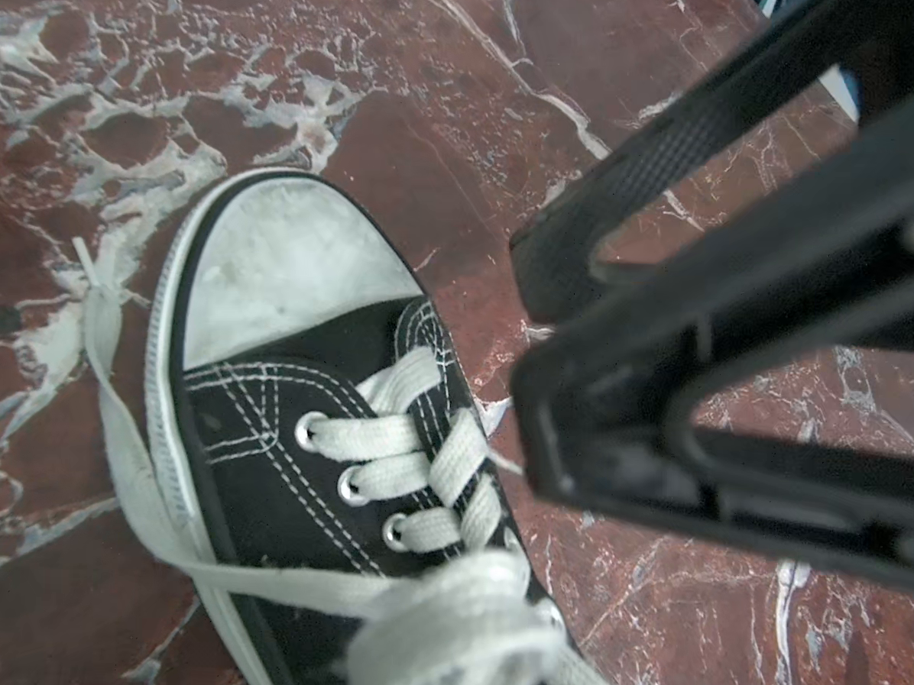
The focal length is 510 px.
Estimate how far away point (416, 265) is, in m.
0.206
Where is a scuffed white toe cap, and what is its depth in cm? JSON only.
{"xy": [296, 260], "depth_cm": 13.9}
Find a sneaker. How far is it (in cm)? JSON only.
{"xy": [312, 486], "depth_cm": 13.1}
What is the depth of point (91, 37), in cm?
18.7
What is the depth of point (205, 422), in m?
0.128
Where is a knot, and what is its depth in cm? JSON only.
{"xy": [454, 648], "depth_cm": 8.7}
